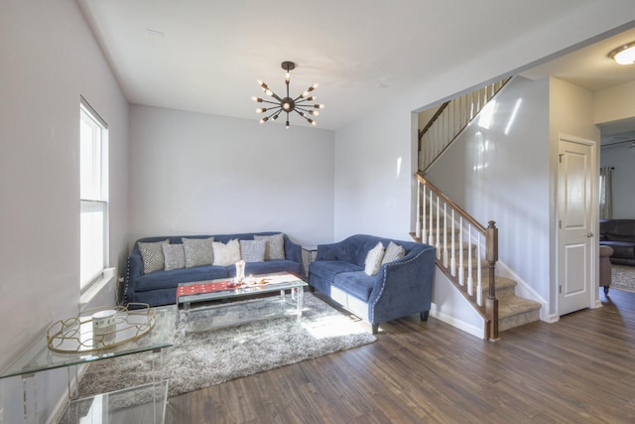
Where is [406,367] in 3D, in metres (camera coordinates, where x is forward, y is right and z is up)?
(2.42, 0.73, -1.29)

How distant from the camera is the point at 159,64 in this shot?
3074 millimetres

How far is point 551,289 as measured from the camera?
337 cm

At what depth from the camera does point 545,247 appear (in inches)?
133

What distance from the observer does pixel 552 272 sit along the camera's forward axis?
3363 millimetres

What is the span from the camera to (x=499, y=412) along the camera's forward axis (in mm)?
1881

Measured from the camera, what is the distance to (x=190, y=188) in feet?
15.2

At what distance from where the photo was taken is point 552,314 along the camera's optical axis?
3371mm

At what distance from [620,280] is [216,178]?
7266 millimetres

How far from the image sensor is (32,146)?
1.57 metres

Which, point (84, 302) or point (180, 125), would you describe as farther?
point (180, 125)

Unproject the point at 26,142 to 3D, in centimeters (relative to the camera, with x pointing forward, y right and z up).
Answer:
(152, -151, 36)

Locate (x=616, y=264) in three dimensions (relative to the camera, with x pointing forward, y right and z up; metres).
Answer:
(6.45, 6.59, -1.16)

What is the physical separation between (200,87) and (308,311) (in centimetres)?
312

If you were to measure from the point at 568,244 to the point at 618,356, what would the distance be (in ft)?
4.48

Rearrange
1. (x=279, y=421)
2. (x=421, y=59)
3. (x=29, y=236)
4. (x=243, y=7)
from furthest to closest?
1. (x=421, y=59)
2. (x=243, y=7)
3. (x=279, y=421)
4. (x=29, y=236)

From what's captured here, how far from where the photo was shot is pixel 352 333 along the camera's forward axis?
3031 millimetres

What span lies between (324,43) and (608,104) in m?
3.80

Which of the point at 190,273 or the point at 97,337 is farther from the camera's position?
the point at 190,273

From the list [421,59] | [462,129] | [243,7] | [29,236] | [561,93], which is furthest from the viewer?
[462,129]

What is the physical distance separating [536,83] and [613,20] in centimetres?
164

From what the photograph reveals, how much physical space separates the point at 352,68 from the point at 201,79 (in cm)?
177

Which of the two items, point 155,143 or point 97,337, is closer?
point 97,337
